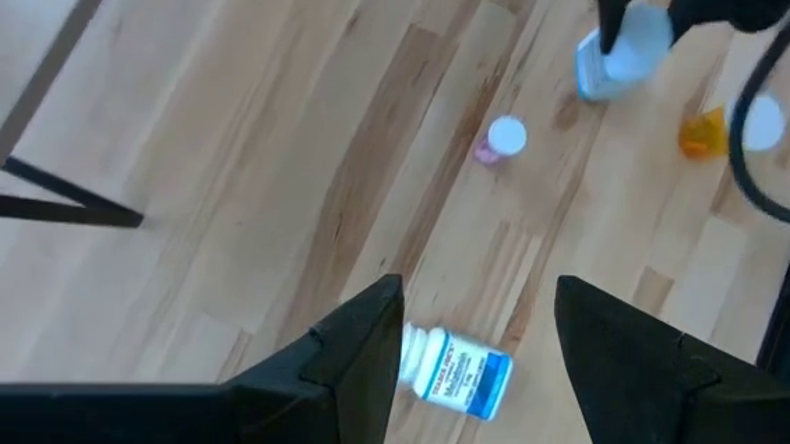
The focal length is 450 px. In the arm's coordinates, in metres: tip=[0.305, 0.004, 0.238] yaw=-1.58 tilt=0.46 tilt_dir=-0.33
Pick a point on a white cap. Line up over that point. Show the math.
White cap: at (765, 123)
Where the gripper would land: (411, 270)
Offset right in the image: about 0.264 m
Offset up in the image: about 0.110 m
Image right, in the arm's axes = (cos(yaw), sin(yaw)) = (cos(-1.58), sin(-1.58)) = (-0.009, -1.000)
Image up, in the arm's axes = (-sin(yaw), cos(yaw)) = (1.000, -0.009)
Move = offset right * image right + offset up * image up = 0.264 * (-0.009, -1.000) + 0.110 * (1.000, -0.009) = (0.108, -0.265) m
Target = tip + move = (0.305, 0.004) + (0.108, -0.265) = (0.413, -0.261) m
Length of the move = sqrt(0.108^2 + (-0.265)^2) = 0.286 m
Lined up before the move (within 0.02 m)? 0.286 >= 0.02, so no
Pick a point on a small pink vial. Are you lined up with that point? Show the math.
Small pink vial: at (504, 140)
Where the gripper would land: (411, 270)
Offset right in the image: about 0.059 m
Offset up in the image: about 0.091 m
Image right, in the arm's axes = (cos(yaw), sin(yaw)) = (cos(-1.58), sin(-1.58)) = (-0.009, -1.000)
Image up, in the arm's axes = (-sin(yaw), cos(yaw)) = (1.000, -0.009)
Move = offset right * image right + offset up * image up = 0.059 * (-0.009, -1.000) + 0.091 * (1.000, -0.009) = (0.090, -0.060) m
Target = tip + move = (0.305, 0.004) + (0.090, -0.060) = (0.395, -0.056) m
Length of the move = sqrt(0.090^2 + (-0.060)^2) = 0.108 m
Lined up (within 0.02 m)? 0.108 >= 0.02, so no
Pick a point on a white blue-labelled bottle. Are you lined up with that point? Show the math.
White blue-labelled bottle: at (454, 370)
Where the gripper would land: (411, 270)
Offset right in the image: about 0.028 m
Offset up in the image: about -0.071 m
Image right, in the arm's axes = (cos(yaw), sin(yaw)) = (cos(-1.58), sin(-1.58)) = (-0.009, -1.000)
Image up, in the arm's axes = (-sin(yaw), cos(yaw)) = (1.000, -0.009)
Move = offset right * image right + offset up * image up = 0.028 * (-0.009, -1.000) + (-0.071) * (1.000, -0.009) = (-0.071, -0.027) m
Target = tip + move = (0.305, 0.004) + (-0.071, -0.027) = (0.234, -0.023) m
Length of the move = sqrt((-0.071)^2 + (-0.027)^2) = 0.076 m
Lined up (within 0.02 m)? 0.076 >= 0.02, so no
